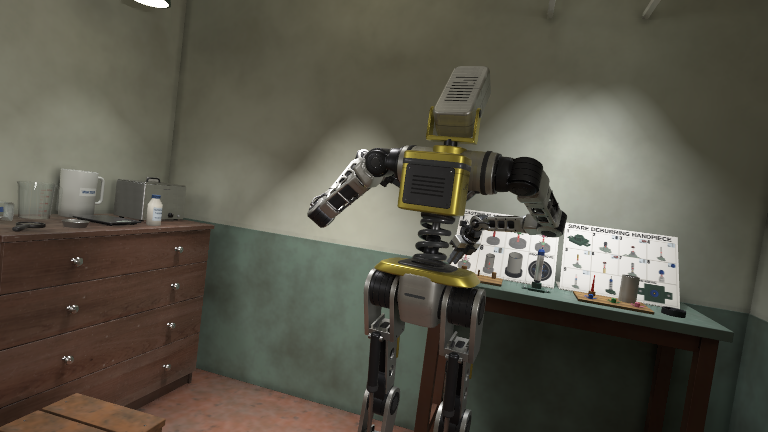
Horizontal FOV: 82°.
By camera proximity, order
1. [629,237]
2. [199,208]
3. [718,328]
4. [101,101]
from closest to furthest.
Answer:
[718,328]
[629,237]
[101,101]
[199,208]

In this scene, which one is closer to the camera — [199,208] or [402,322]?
[402,322]

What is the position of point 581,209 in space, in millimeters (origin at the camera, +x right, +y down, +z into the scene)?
(869, -29, 1942)

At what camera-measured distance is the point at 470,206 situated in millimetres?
2083

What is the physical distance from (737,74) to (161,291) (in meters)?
2.629

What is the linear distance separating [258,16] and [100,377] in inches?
75.02

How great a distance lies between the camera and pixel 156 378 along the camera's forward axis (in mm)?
2094

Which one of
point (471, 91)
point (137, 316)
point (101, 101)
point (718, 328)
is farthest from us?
point (101, 101)

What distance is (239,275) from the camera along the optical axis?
2453mm

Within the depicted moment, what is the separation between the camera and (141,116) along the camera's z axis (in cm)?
235.6

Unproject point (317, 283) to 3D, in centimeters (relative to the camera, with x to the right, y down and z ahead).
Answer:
(-34.9, 35.4, 231.4)

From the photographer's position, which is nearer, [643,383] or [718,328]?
[718,328]

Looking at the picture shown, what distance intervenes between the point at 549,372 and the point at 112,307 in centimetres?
189.1

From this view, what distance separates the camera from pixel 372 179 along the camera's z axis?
1.401 m

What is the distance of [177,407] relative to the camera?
83.03 inches

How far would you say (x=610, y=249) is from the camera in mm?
1790

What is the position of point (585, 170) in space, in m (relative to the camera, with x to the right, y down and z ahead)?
(0.883, -0.199, 1.935)

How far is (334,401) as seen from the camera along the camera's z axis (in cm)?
229.5

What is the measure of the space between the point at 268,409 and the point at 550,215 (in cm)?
168.2

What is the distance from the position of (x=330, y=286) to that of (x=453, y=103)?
1.305m

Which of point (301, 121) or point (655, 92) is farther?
point (301, 121)

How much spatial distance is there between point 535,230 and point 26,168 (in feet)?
6.743

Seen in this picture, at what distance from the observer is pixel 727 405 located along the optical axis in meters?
1.786
